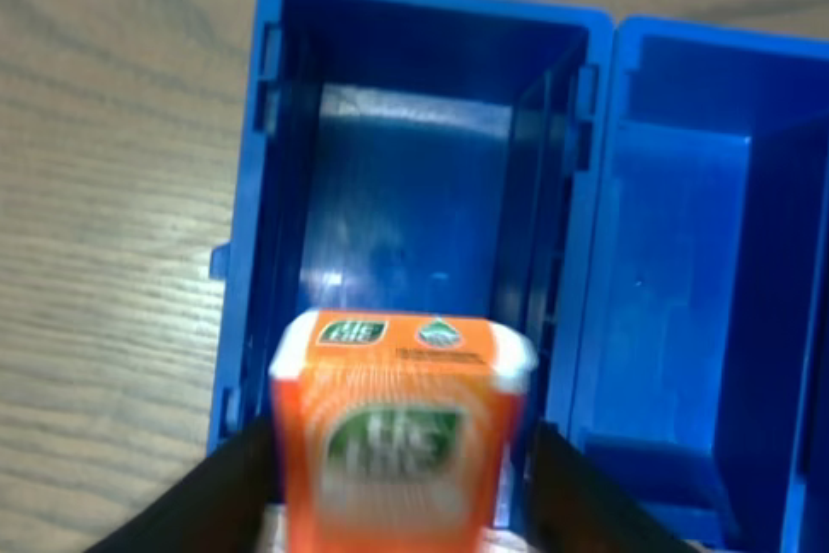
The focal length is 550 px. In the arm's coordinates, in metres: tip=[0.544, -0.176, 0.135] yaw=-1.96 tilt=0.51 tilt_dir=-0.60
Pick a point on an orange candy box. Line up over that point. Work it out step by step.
Orange candy box: pixel (401, 430)
Spot straight below the gripper: (390, 452)
Error right in the image ≈ 0.001 m
Error up in the image ≈ 0.008 m
Image right, in the arm's axes = (cos(yaw), sin(yaw)) = (cos(-1.96), sin(-1.96)) = (-0.379, -0.925)
Image up, in the arm's axes = (-sin(yaw), cos(yaw)) = (0.925, -0.379)
Move = error right × image right + error up × image up = 0.001 × (-0.379, -0.925) + 0.008 × (0.925, -0.379) = (0.007, -0.004) m
Goal = tip + move = (0.544, -0.176) + (0.007, -0.004) = (0.551, -0.180) m
Length of the move = √(0.007² + (-0.004)²) = 0.008 m
Lined up to begin with (within 0.02 m)? 0.008 < 0.02, so yes
